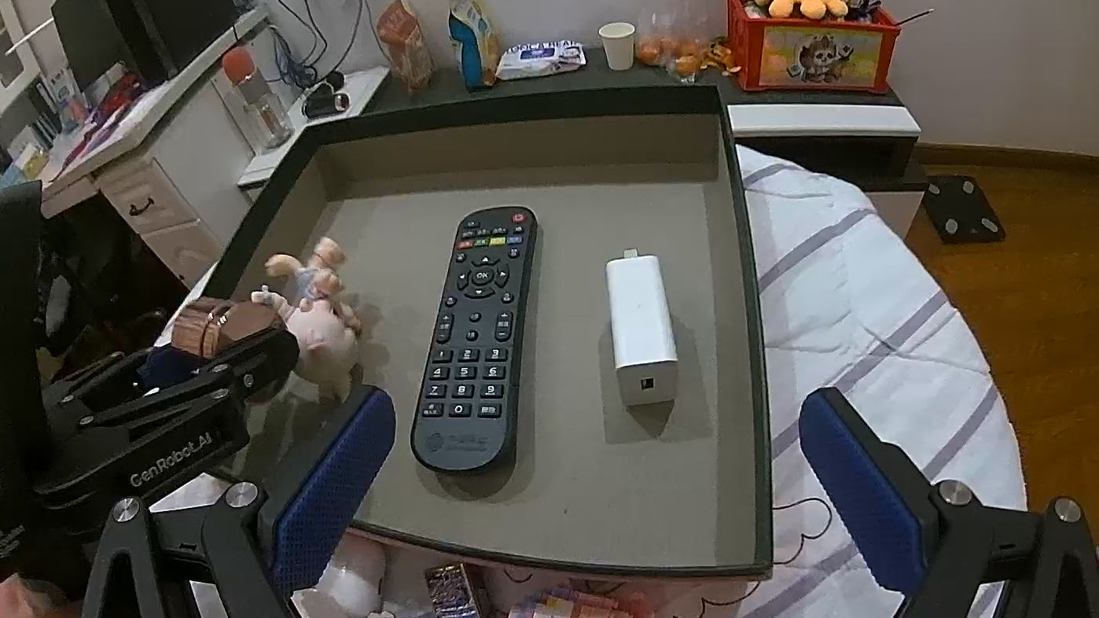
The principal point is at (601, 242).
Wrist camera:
How many cm is the black remote from the camera along each axis? The axes are x right, y down, z forward; give signed x, y, z.
[-5.2, 6.4, 18.6]
